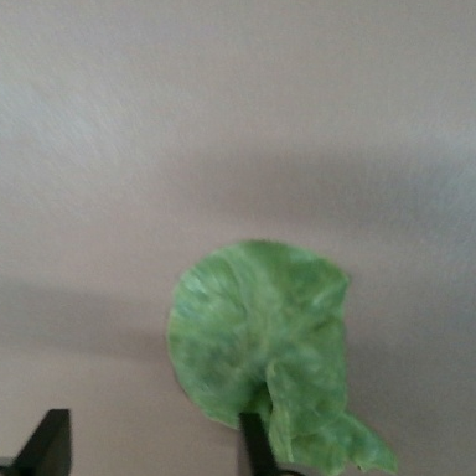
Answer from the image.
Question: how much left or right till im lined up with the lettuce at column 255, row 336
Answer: right 4.3 cm

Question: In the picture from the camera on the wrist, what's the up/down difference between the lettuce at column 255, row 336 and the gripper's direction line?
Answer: up 2.7 cm

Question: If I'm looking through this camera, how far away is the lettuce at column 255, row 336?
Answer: 21.5 cm

